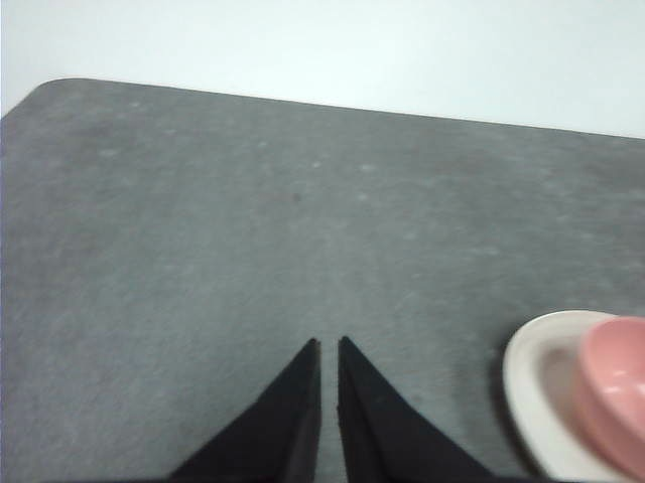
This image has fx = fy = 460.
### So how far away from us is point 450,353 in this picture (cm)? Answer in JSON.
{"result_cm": 35.7}

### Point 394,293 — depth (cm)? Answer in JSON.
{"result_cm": 40.3}

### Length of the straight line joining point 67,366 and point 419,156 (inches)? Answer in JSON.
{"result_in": 19.3}

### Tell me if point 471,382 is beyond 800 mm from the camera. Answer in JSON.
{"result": false}

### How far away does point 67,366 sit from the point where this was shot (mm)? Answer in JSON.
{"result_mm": 299}

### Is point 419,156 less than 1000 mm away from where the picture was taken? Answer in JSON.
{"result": true}

